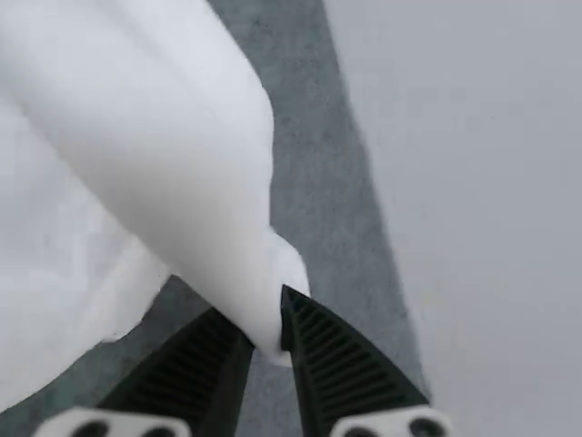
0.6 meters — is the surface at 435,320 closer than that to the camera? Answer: yes
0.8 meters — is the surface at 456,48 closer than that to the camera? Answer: yes
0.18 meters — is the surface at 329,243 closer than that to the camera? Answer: no
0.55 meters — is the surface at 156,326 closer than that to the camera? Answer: yes
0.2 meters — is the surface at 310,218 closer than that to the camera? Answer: no
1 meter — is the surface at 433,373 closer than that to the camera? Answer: yes
